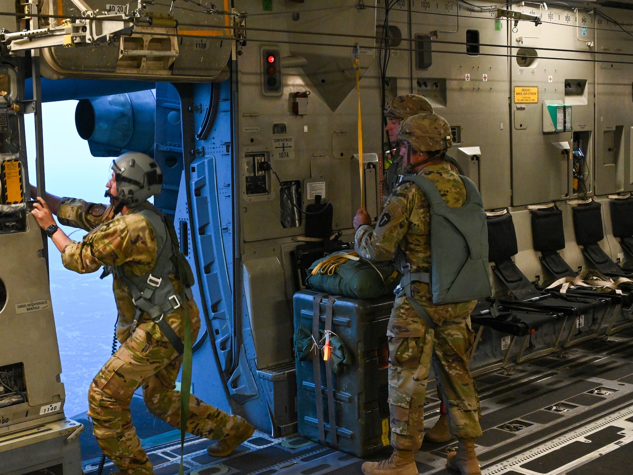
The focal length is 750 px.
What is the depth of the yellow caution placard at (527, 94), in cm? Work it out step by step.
Edges: (513, 95), (538, 95)
True span ~ 24.5 cm
Span in the image = 538 - 513 = 25 px
Depth = focal length * true span / span in the image = 750 * 24.5 / 25 = 735.0 cm
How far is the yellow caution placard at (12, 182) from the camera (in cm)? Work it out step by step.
Edges: (12, 160), (13, 203)
True span ~ 23.7 cm
Span in the image = sqrt((13 - 12)**2 + (203 - 160)**2) = 43 px
Depth = focal length * true span / span in the image = 750 * 23.7 / 43 = 413.4 cm
